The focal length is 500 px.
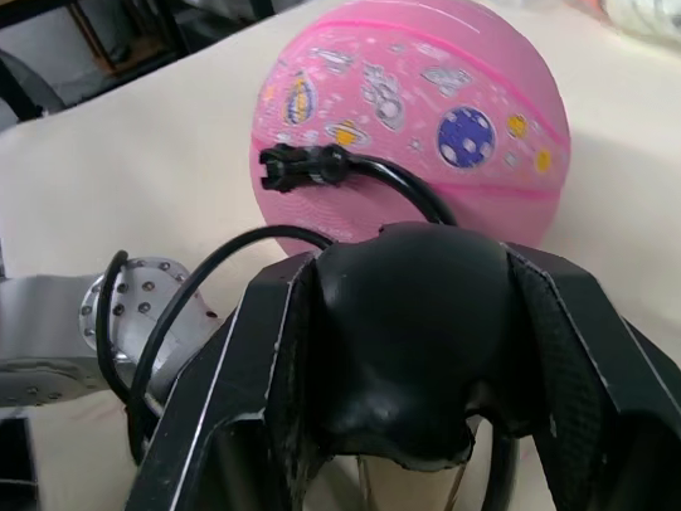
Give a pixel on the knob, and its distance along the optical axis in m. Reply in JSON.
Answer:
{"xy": [407, 332], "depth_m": 0.073}

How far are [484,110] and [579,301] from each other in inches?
6.41

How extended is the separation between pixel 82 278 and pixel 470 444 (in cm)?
24.6

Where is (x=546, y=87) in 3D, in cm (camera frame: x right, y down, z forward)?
(10.3, -8.4, 23.5)

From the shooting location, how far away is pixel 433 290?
0.252 feet

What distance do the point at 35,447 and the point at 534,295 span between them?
1.116 feet

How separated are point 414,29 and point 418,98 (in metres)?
0.037

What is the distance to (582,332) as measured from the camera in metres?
0.062

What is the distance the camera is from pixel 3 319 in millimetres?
245

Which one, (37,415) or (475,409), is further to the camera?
(37,415)

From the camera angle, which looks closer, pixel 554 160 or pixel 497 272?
pixel 497 272

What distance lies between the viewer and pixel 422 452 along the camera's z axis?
0.218 ft

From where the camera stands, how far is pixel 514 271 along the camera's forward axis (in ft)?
0.270

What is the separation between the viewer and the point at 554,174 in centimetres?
23.3

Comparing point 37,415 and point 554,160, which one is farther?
point 37,415

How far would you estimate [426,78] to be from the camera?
0.209 meters

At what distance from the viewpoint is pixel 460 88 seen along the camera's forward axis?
0.209m

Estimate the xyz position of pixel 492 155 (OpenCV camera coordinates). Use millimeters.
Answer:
(68, -45, 213)
